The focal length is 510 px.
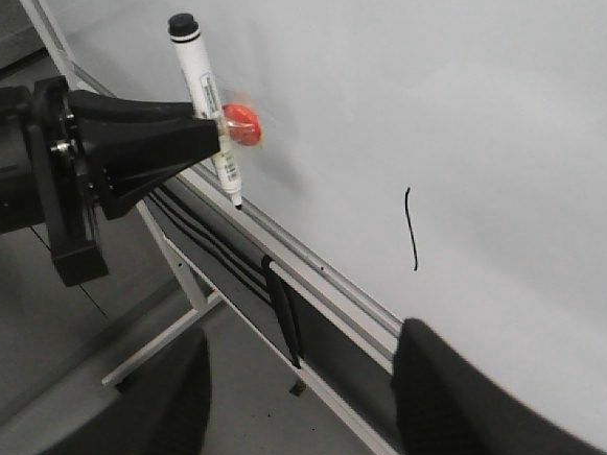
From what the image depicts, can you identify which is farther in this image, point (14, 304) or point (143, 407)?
point (14, 304)

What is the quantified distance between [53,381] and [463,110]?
1.379 meters

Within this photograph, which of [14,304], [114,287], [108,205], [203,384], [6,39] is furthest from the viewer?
[114,287]

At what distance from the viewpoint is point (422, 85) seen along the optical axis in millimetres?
226

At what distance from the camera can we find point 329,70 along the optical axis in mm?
269

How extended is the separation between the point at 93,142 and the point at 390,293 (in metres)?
0.230

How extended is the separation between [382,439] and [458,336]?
43.2 cm

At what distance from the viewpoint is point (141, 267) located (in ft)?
4.201

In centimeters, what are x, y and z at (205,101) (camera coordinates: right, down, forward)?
(-5.2, -6.7, 27.1)

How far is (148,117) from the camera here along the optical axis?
0.268 meters

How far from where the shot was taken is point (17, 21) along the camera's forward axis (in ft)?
2.443

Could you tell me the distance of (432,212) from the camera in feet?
0.912

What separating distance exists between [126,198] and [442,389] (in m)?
0.221

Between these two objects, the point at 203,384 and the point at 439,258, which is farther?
the point at 439,258

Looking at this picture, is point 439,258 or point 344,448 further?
point 344,448

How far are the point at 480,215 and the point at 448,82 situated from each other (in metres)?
0.070

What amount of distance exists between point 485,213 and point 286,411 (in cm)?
109.2

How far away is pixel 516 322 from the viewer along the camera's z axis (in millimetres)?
281

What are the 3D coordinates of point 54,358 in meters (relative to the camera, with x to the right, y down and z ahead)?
(-0.609, 0.321, 1.270)

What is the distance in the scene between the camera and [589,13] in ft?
0.514

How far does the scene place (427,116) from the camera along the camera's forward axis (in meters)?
0.235

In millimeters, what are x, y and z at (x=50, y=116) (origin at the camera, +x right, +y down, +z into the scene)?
(-127, -56, 258)

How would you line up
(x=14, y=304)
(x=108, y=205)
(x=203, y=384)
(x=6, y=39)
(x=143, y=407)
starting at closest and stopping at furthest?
(x=143, y=407), (x=203, y=384), (x=108, y=205), (x=6, y=39), (x=14, y=304)
